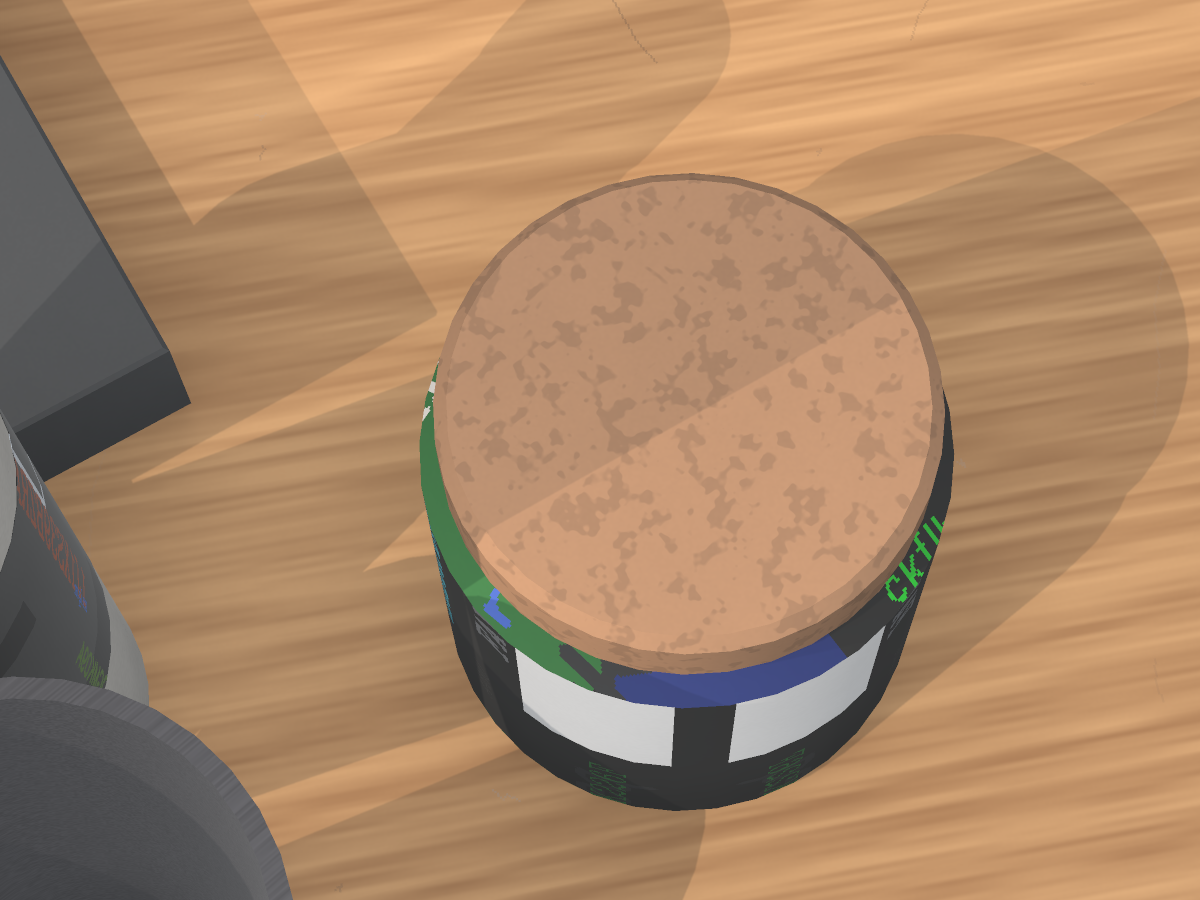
- Tell which is farther away: pixel (632, 842) or the jar at (684, 487).
- Pixel (632, 842).
- Tell me the distance between the camera and pixel (480, 611).
- 427 mm.
- Looking at this photo, what's the depth of pixel (743, 586)?
- 408 mm.
- Can you estimate how far pixel (632, 842) is from the jar at (684, 487)?
- 101 mm.
- ok so pixel (1007, 268) and pixel (711, 177), which one is further away from the camera in this shot
- Pixel (1007, 268).
- In three-dimensional space, how far apart are pixel (743, 586) and pixel (1007, 268)?
- 141 mm.
- how far away is pixel (974, 297) from the camera in this shot
- 525 mm.
- How much distance separates the camera from pixel (908, 253)?
- 528 mm.
